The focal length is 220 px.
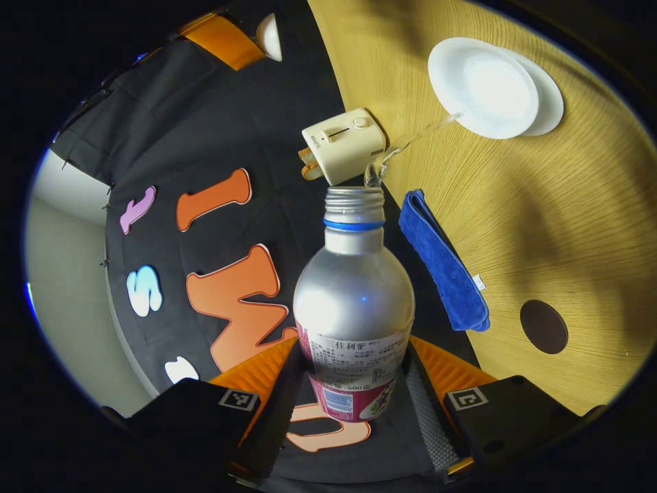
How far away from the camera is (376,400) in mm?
102

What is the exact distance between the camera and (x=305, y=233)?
0.59 meters

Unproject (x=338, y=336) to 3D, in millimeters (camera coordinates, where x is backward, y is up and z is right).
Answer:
(-85, -43, 3)

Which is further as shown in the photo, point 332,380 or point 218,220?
point 218,220

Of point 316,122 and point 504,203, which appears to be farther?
point 316,122

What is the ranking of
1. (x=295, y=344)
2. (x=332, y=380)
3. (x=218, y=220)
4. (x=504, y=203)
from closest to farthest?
(x=332, y=380), (x=295, y=344), (x=504, y=203), (x=218, y=220)

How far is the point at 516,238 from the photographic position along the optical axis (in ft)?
0.54

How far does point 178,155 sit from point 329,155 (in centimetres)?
56.7

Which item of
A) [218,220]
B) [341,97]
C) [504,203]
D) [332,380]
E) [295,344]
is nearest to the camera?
[332,380]

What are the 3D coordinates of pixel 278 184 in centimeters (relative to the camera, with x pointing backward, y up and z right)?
(-57.0, 19.2, -13.9)

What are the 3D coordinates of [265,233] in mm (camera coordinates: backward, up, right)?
(-595, 42, -178)

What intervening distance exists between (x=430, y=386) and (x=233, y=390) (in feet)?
0.29

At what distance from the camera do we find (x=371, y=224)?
89mm

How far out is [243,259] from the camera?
0.56 m

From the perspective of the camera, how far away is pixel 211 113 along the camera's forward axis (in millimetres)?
504

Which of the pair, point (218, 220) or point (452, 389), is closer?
point (452, 389)

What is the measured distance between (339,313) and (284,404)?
6.0 cm

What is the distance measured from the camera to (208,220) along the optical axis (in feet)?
1.99

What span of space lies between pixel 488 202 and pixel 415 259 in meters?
0.34

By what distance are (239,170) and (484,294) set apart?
0.67 meters

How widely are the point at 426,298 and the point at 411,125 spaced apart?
16.60 inches

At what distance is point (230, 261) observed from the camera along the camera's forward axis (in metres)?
0.56

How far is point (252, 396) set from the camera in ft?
0.21
